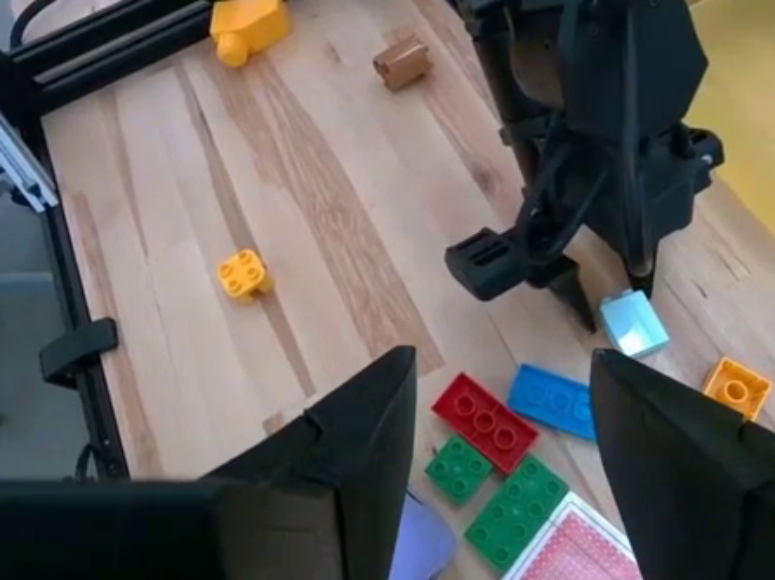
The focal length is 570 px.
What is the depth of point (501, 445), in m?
0.349
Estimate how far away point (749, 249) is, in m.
0.402
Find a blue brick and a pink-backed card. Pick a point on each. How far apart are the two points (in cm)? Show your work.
Blue brick: at (549, 398), depth: about 36.7 cm
Pink-backed card: at (577, 551), depth: about 32.5 cm
Gap across the image: about 8.0 cm
Depth gap = 36.7 - 32.5 = 4.2 cm
Distance = sqrt(gap across the image^2 + depth gap^2) = sqrt(8.0^2 + 4.2^2) = 9.0 cm
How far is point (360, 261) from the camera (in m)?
0.435
